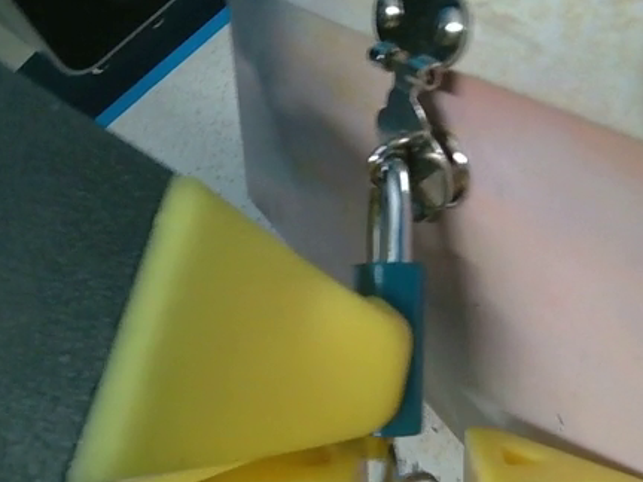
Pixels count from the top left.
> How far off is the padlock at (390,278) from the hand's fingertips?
32 mm
